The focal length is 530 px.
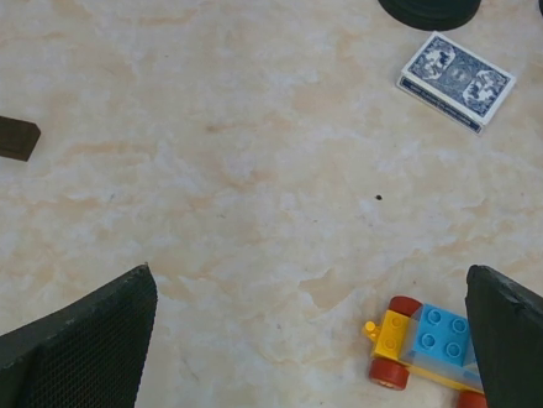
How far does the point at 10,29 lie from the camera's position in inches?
20.05

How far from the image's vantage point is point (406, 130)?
18.35 inches

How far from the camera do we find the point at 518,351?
0.108m

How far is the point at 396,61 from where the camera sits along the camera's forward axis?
0.500 meters

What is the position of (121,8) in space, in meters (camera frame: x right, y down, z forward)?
(-0.142, -0.187, 0.522)

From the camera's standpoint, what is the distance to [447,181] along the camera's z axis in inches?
17.51

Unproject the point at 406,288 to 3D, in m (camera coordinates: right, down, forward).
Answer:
(0.105, 0.065, 0.404)

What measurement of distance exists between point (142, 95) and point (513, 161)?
33.1 cm

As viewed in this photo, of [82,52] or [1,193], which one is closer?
[1,193]

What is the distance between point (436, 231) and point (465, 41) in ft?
0.692

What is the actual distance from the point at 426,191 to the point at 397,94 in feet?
0.328

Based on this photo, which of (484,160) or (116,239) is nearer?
(116,239)

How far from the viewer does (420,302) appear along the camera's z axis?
0.399 metres

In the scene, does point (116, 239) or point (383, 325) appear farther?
point (116, 239)

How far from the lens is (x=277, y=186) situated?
1.447ft

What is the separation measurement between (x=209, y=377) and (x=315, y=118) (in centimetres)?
23.4

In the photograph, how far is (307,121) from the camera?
468 millimetres

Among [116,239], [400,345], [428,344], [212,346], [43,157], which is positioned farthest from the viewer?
[43,157]

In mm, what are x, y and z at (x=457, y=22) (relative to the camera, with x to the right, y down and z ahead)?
(184, -178, 514)

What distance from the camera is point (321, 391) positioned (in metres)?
0.371

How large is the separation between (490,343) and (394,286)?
0.933ft

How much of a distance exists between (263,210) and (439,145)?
16.7 centimetres

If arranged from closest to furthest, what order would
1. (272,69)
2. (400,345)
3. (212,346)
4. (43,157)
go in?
(400,345), (212,346), (43,157), (272,69)
